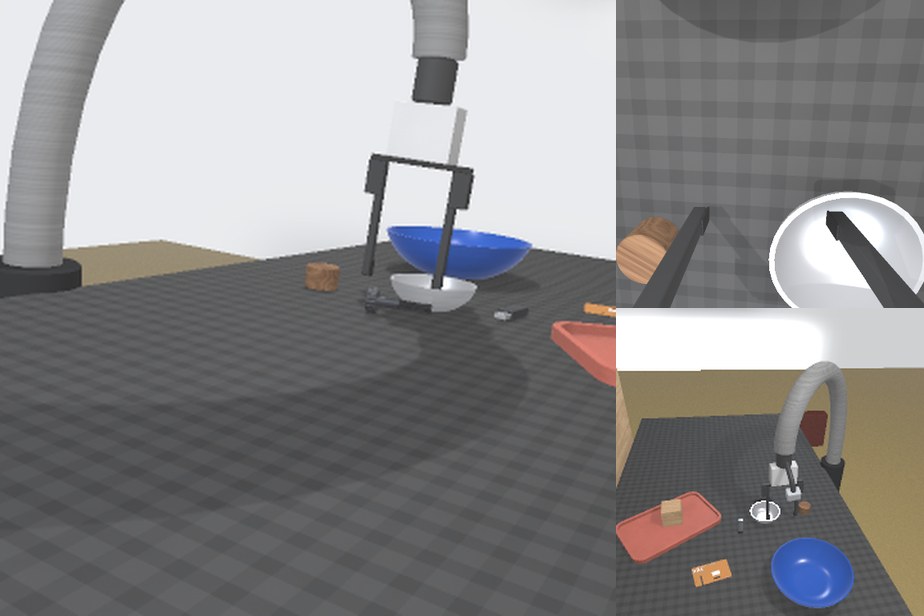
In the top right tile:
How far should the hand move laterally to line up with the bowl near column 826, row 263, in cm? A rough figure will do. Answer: right 4 cm
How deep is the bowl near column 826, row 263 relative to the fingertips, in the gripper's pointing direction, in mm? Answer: 10 mm
